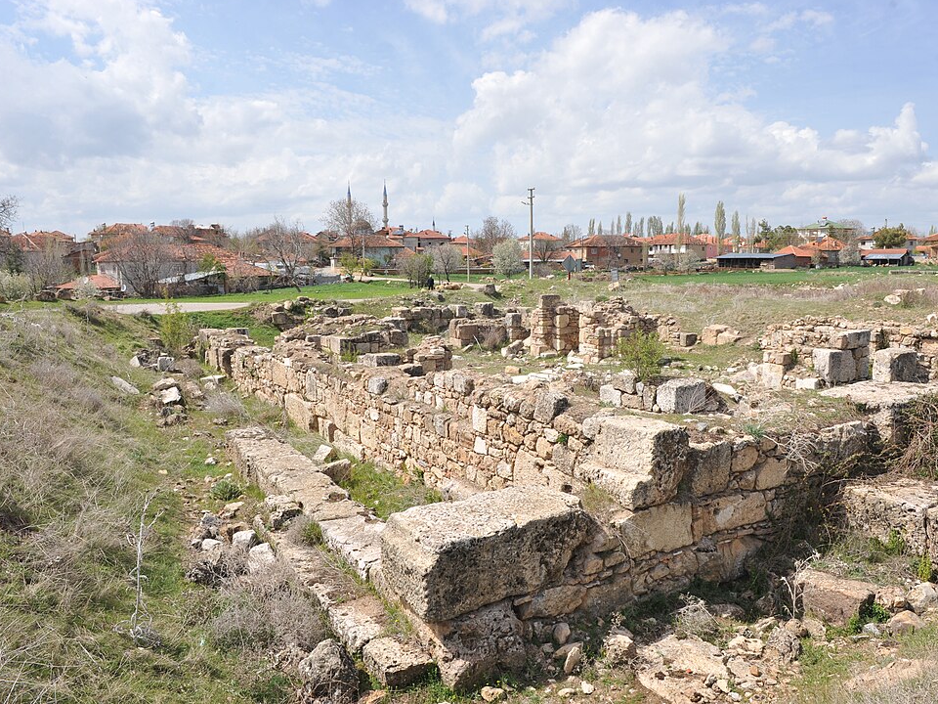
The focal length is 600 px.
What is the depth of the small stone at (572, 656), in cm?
381.6
